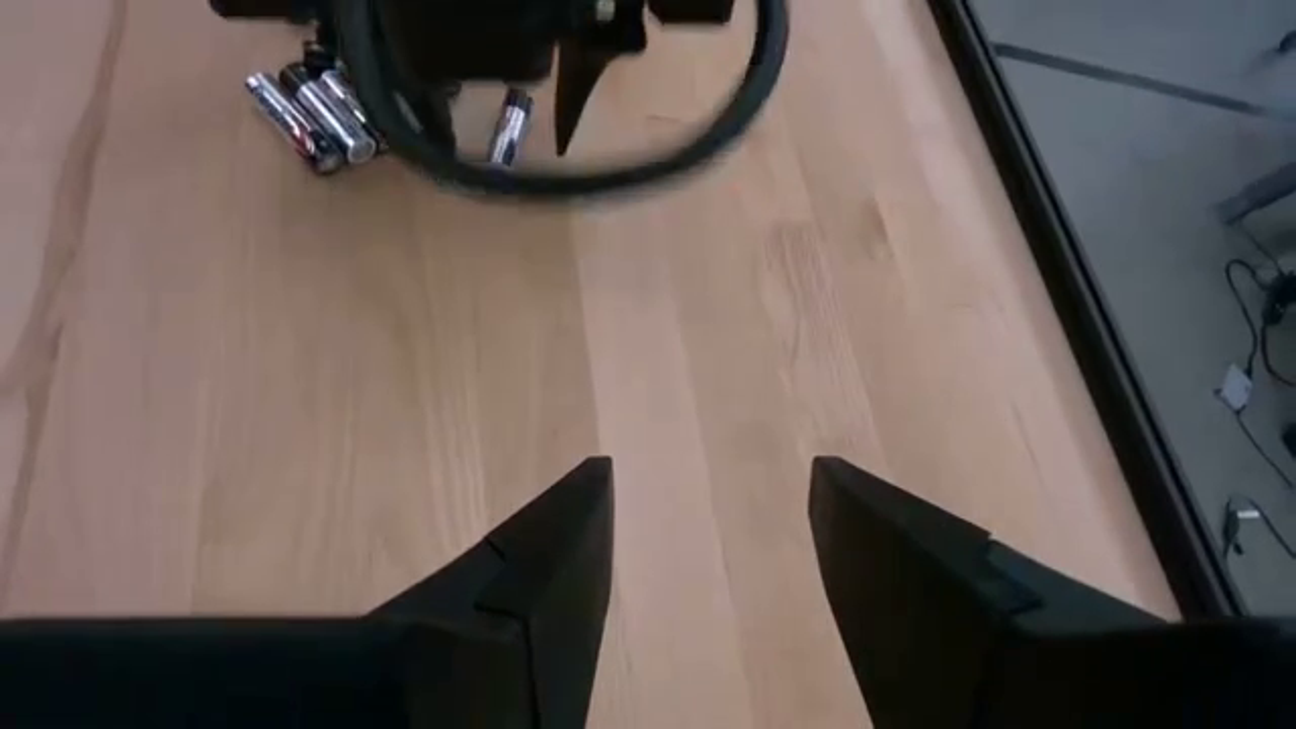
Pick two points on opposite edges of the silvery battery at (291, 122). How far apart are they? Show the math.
Physical size ~ 5.4 cm
Edges: (248, 77), (336, 169)
Apparent size = sqrt((336 - 248)**2 + (169 - 77)**2) = 127 px
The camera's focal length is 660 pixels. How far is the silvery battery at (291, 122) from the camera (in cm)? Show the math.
Depth = focal length * physical size / apparent size = 660 * 5.4 / 127 = 28.1 cm
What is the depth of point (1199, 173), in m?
2.40
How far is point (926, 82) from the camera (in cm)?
46.1
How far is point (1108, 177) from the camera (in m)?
2.18
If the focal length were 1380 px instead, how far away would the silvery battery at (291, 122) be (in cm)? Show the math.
Depth = focal length * physical size / apparent size = 1380 * 5.4 / 127 = 58.7 cm
